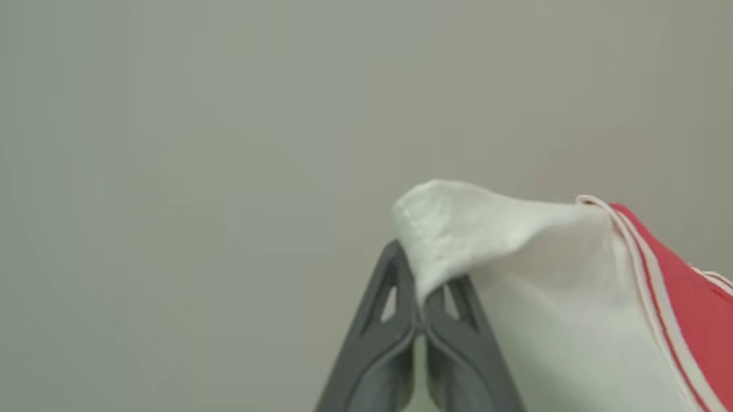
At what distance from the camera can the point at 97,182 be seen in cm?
35.1

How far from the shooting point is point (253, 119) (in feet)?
1.226

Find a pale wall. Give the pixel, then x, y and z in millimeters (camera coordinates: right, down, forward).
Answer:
(39, 120), at (-211, -55, 344)

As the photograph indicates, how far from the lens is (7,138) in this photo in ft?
1.133

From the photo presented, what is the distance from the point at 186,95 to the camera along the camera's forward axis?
0.364 meters

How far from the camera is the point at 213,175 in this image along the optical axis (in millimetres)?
379

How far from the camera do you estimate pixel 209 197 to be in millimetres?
384

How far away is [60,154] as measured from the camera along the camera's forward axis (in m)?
0.345

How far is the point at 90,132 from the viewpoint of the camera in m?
0.344
